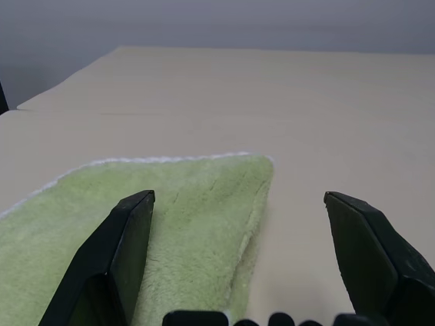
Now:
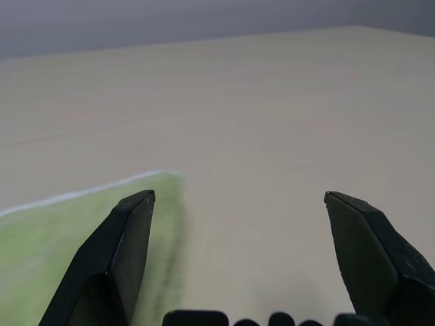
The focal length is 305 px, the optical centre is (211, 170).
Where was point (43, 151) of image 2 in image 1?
[144, 126]
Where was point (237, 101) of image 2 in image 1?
[338, 114]
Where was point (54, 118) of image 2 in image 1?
[158, 100]
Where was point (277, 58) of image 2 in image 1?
[391, 79]
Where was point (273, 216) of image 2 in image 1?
hidden
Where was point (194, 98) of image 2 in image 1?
[293, 104]
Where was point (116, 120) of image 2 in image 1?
[213, 111]
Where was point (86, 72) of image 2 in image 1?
[193, 66]
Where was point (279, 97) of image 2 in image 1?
[387, 118]
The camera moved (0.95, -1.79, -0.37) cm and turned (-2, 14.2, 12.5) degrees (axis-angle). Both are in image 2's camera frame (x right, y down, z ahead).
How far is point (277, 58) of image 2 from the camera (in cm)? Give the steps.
In image 1: (391, 79)
Lens distortion: small
Corrected for the turn = (391, 79) rotated by (2, -14.2, -12.5) degrees = (280, 51)
Shift in y = 51 − 58 = -7 px, too small to triangulate
Depth by eye ≈ 75.0 cm
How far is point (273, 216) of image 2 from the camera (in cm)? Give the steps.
In image 1: hidden, so can't triangulate
Depth by eye ≈ 25.1 cm
